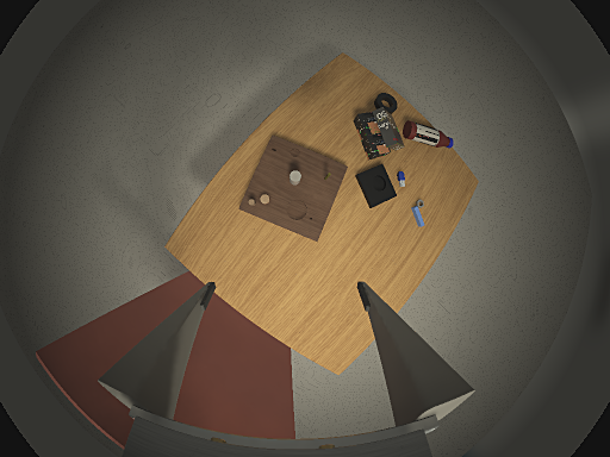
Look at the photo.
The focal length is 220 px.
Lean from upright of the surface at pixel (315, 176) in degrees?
Approximately 90°
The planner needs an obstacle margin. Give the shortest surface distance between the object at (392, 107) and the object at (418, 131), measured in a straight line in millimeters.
Approximately 40 mm
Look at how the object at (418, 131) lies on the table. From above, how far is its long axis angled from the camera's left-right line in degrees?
Approximately 5°
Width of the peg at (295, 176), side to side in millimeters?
Approximately 22 mm
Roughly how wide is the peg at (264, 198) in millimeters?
Approximately 19 mm
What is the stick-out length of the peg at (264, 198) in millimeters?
Approximately 9 mm
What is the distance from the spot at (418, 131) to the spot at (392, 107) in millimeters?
Approximately 92 mm
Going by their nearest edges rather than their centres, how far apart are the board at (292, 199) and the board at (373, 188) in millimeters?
Approximately 25 mm
